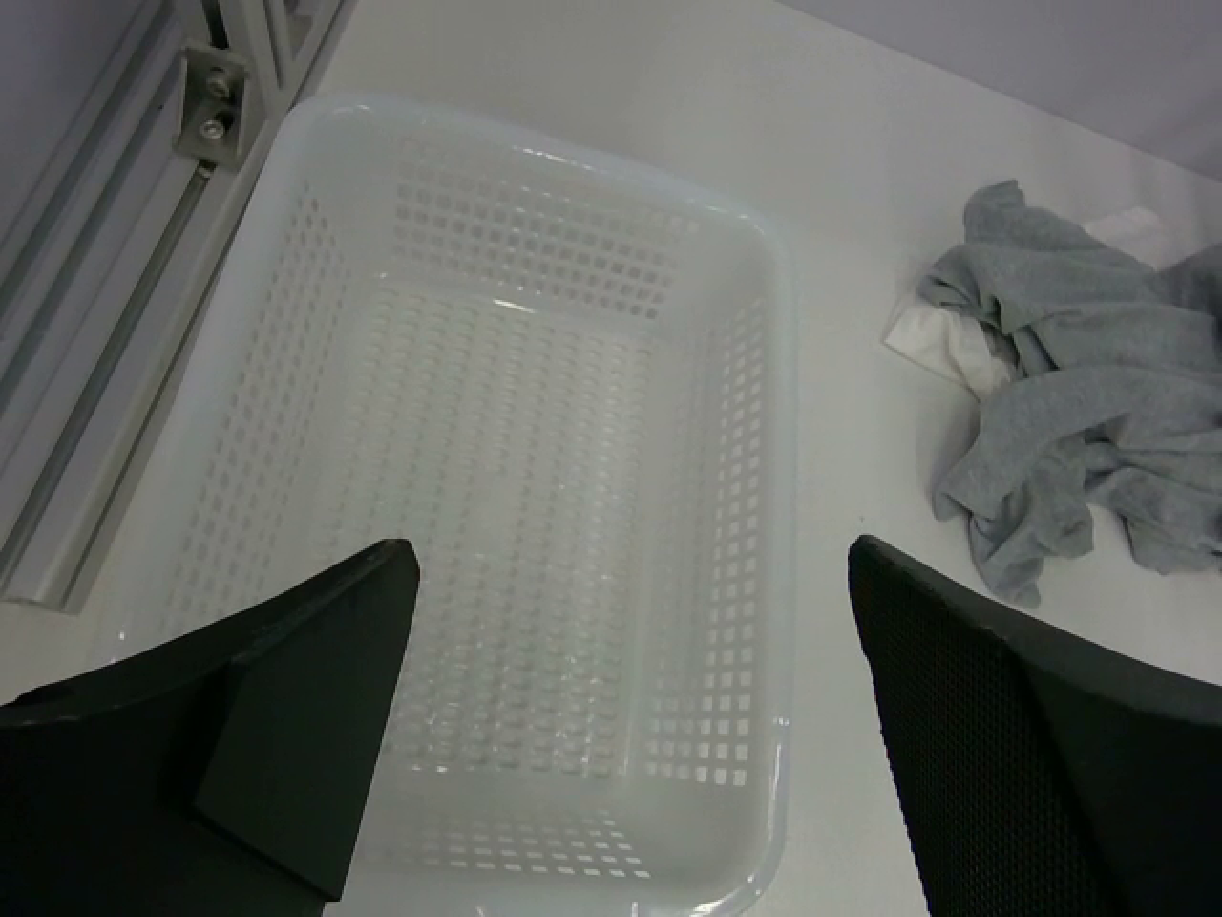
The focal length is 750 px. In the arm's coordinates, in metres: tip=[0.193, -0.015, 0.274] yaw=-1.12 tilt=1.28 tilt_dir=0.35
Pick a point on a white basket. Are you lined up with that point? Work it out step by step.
White basket: at (499, 344)
Where the gripper would land if it went straight down: (480, 684)
Offset right in the picture ≈ -0.004 m
Offset up in the picture ≈ 0.196 m
Picture right, in the arm's axes = (cos(yaw), sin(yaw)) = (cos(-1.12), sin(-1.12)) = (0.436, -0.900)
Picture up, in the arm's axes = (-sin(yaw), cos(yaw)) = (0.900, 0.436)
Move = offset right × picture right + offset up × picture up = -0.004 × (0.436, -0.900) + 0.196 × (0.900, 0.436) = (0.175, 0.089) m
Goal = tip + move = (0.193, -0.015) + (0.175, 0.089) = (0.368, 0.074) m
Length of the move = √(0.175² + 0.089²) = 0.196 m
Lined up (within 0.02 m)? 0.196 ≥ 0.02, so no
